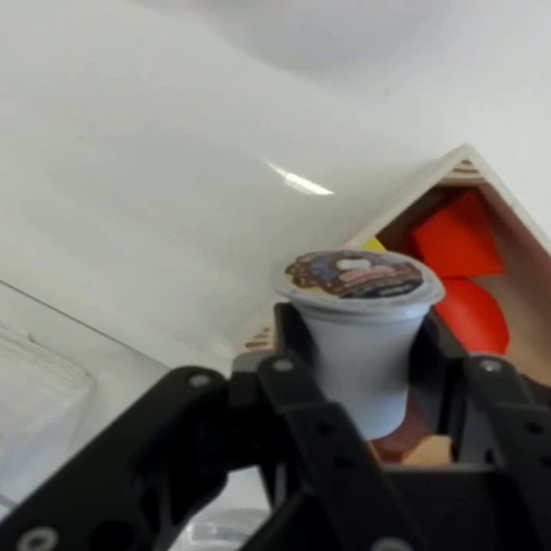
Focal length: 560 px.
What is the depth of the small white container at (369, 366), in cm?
14.6
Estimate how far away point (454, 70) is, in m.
0.280
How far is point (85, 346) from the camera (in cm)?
32.2
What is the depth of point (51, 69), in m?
0.307
